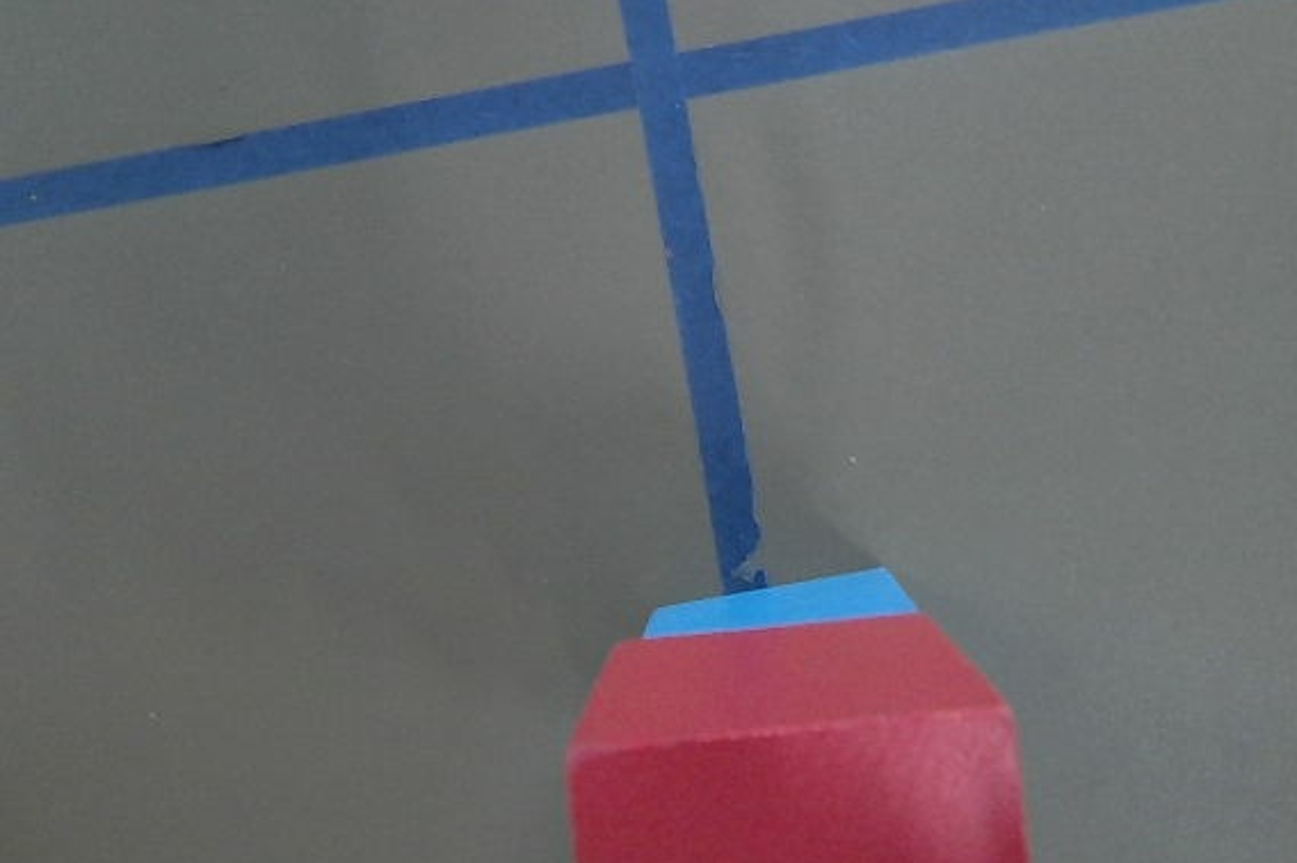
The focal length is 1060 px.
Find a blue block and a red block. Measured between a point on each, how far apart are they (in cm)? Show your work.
Blue block: at (871, 592), depth ≈ 19.8 cm
Red block: at (809, 775), depth ≈ 12.4 cm
Difference in the image plane ≈ 1.8 cm
Depth difference = 19.8 − 12.4 = 7.4 cm
Total distance = √(difference in the image plane² + depth difference²) = √(1.8² + 7.4²) = 7.6 cm
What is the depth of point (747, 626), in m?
0.184
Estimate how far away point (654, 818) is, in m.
0.124
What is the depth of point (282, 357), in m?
0.223
